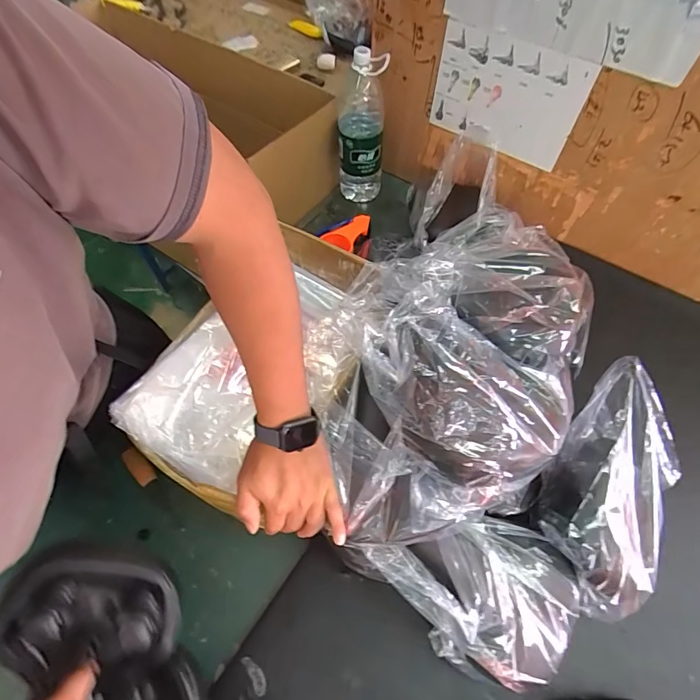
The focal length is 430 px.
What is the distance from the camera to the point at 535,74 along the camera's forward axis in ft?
2.434

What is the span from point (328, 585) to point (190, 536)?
0.228 meters

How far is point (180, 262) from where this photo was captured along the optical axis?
1288 millimetres

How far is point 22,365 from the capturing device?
0.301 metres

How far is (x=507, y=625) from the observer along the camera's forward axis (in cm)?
49.7

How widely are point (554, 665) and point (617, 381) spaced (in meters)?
0.372

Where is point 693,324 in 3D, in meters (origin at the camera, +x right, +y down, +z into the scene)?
(0.699, -0.052, 0.865)

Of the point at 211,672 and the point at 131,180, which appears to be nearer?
the point at 131,180

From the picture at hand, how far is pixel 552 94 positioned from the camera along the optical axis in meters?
0.734

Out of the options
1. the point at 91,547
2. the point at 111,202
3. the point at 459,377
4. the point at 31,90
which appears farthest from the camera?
the point at 91,547

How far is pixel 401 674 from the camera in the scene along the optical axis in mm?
582

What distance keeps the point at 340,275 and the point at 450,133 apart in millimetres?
416

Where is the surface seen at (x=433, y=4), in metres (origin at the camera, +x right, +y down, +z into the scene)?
(0.147, -0.612, 0.754)

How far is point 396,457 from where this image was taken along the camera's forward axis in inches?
19.38

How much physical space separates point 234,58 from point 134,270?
3.238 ft

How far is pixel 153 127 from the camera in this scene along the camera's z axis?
0.846 feet

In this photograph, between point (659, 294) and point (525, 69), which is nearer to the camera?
point (525, 69)

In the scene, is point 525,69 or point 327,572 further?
point 525,69

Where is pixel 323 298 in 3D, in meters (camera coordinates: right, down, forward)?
(-0.048, -0.093, 0.773)

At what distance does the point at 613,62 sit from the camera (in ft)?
2.166

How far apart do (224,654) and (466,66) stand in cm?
104.7

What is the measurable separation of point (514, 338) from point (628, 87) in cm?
49.3

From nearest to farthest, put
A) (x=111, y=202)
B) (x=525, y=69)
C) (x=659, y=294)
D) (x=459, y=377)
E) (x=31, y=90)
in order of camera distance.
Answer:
(x=31, y=90) < (x=111, y=202) < (x=459, y=377) < (x=525, y=69) < (x=659, y=294)
